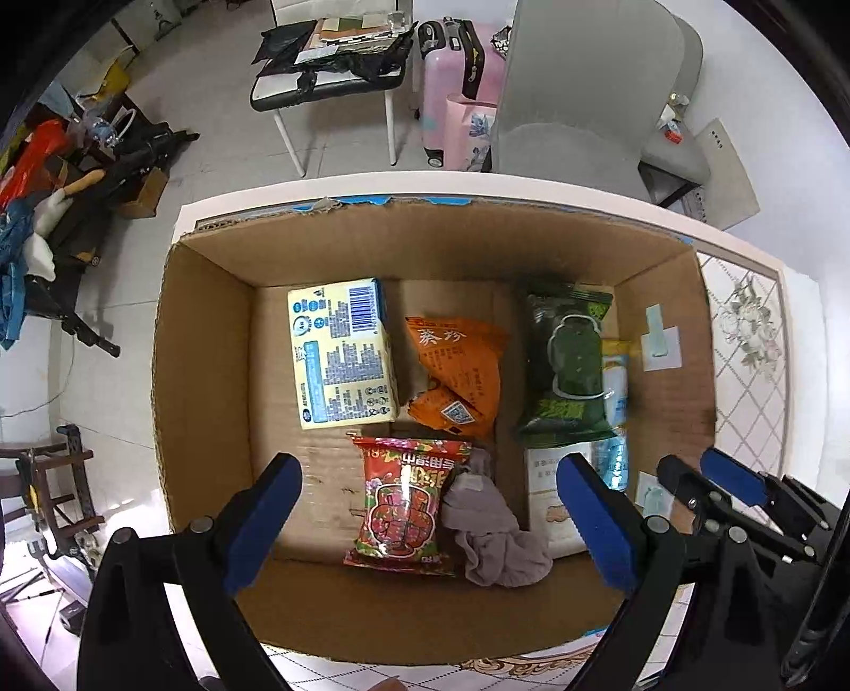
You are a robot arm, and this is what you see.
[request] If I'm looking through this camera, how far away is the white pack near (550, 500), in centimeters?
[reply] 22.8
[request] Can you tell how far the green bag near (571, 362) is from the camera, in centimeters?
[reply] 20.3
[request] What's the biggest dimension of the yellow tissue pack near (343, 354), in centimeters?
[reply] 9.1
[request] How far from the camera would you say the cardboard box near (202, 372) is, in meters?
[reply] 0.182
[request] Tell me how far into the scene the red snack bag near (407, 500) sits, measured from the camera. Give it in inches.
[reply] 8.5
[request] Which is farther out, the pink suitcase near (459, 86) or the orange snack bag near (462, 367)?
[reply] pink suitcase
